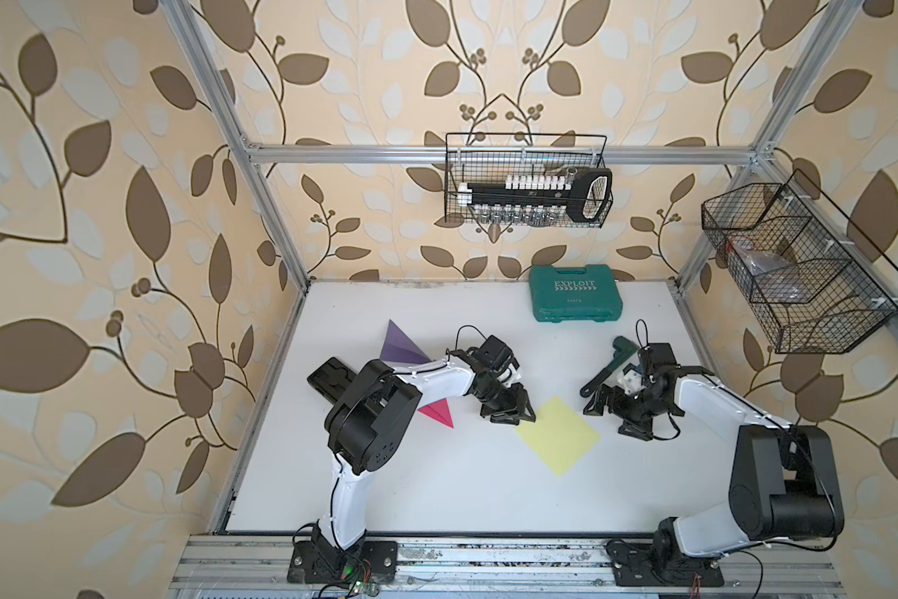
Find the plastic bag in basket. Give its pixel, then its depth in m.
(775, 279), 0.714 m
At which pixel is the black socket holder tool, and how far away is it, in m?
(584, 195), 0.861 m
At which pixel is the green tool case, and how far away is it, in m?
(589, 293), 1.143 m
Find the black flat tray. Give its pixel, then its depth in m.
(332, 373), 1.008 m
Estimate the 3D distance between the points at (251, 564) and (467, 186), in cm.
86.2
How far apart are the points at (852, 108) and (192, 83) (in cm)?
125.6
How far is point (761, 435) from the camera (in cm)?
45.9
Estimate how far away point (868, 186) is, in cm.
69.0
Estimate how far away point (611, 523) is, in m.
0.808
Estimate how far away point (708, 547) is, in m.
0.579
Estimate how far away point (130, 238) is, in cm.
65.5
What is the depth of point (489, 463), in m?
0.870
